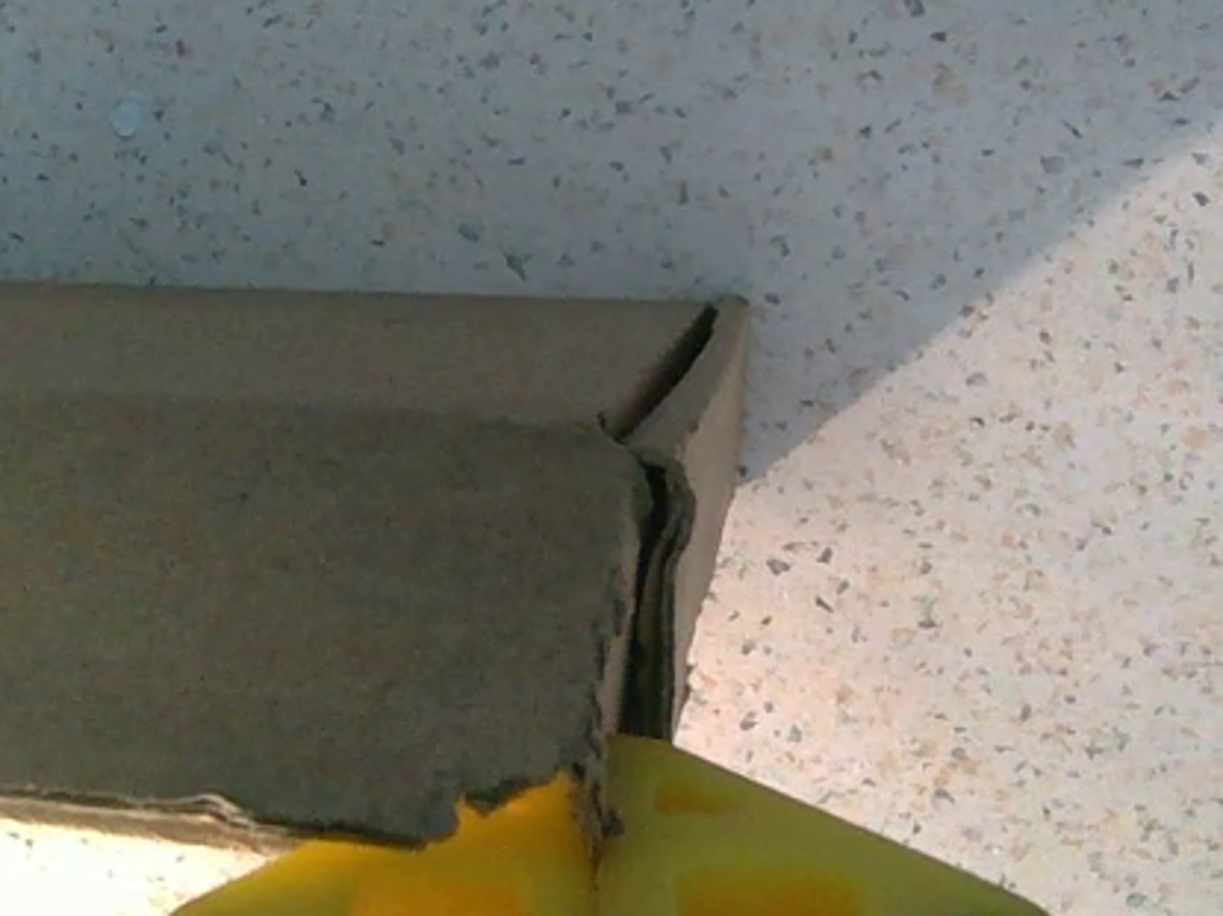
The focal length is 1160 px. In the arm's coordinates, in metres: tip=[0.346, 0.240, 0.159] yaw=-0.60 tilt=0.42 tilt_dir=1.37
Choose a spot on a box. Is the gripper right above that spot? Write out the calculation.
Box: at (187, 561)
Where the gripper would land: (716, 489)
Offset right in the image ≈ -0.035 m
Offset up in the image ≈ 0.019 m (measured parallel to the ground, though from here the point appears below the landing spot)
Image right, in the arm's axes = (cos(yaw), sin(yaw)) = (cos(-0.60), sin(-0.60)) = (0.825, -0.565)
Image up, in the arm's axes = (-sin(yaw), cos(yaw)) = (0.565, 0.825)
Move = offset right * image right + offset up * image up = -0.035 * (0.825, -0.565) + 0.019 * (0.565, 0.825) = (-0.018, 0.035) m
New position = tip + move = (0.346, 0.240) + (-0.018, 0.035) = (0.328, 0.275) m
Length of the move = sqrt((-0.018)^2 + 0.035^2) = 0.039 m
Lined up (within 0.02 m)? 0.039 >= 0.02, so no
